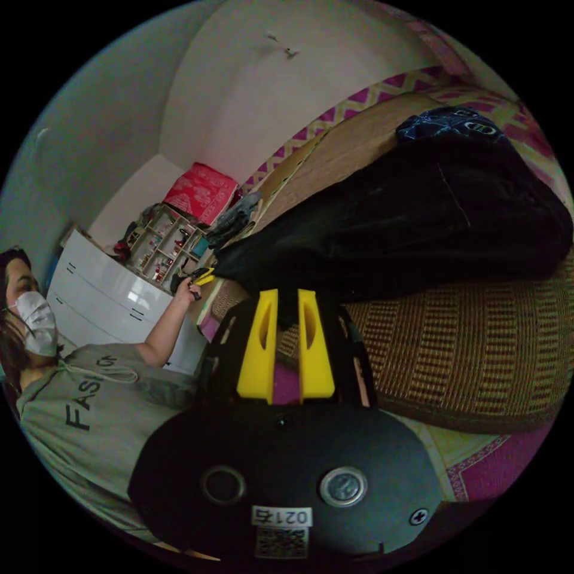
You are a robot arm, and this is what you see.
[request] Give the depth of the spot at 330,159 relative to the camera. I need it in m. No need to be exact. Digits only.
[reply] 0.63
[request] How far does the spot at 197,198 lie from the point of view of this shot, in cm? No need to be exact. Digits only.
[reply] 242
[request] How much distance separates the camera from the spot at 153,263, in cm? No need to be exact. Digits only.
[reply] 242
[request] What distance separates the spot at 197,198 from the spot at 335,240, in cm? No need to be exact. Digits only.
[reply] 312
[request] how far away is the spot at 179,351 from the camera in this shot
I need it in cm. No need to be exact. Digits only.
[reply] 226
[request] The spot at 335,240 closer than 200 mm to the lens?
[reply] No
